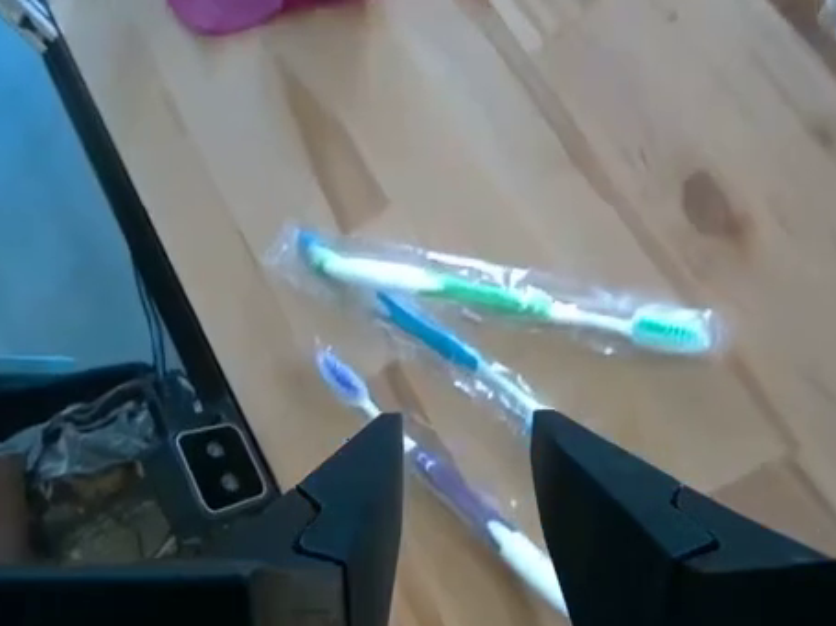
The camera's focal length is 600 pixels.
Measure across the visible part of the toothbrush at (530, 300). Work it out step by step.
Physical span ≈ 19.9 cm
Opposite edges: (303, 254), (713, 338)
Span in the image = sqrt((713 - 303)^2 + (338 - 254)^2) = 419 px
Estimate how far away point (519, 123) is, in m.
0.278
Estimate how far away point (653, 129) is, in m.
0.256
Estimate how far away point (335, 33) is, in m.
0.315
